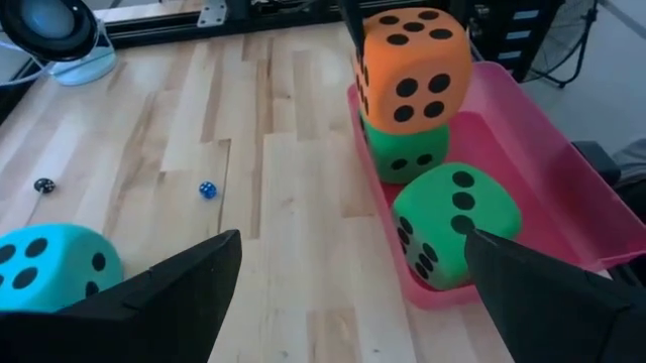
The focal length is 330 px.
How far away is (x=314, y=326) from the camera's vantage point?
0.925ft

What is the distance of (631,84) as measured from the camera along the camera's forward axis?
1601 mm

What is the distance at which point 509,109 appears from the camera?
37.4 centimetres

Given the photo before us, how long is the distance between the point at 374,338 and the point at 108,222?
0.313m

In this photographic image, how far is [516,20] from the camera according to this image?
0.628 m

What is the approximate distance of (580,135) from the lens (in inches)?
56.19

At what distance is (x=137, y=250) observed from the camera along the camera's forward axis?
1.119ft

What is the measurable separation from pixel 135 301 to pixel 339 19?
25.00 inches

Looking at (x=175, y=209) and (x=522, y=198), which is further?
(x=175, y=209)

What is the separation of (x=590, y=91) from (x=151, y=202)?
201.0 centimetres

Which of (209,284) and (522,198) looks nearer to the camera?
(209,284)

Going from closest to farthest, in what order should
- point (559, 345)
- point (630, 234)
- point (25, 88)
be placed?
point (559, 345) → point (630, 234) → point (25, 88)

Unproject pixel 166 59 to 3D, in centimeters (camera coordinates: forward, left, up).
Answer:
(56.8, 28.0, 21.8)

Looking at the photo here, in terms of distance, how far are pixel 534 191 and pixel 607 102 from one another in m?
1.688

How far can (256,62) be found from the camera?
54.1 cm

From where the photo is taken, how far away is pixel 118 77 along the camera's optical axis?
546 millimetres

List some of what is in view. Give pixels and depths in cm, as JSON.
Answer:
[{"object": "pink tray", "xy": [525, 160], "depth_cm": 36.0}, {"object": "green die", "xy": [406, 151], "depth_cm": 32.2}]

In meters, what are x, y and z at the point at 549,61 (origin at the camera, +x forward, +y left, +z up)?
(1.733, -1.199, 0.663)
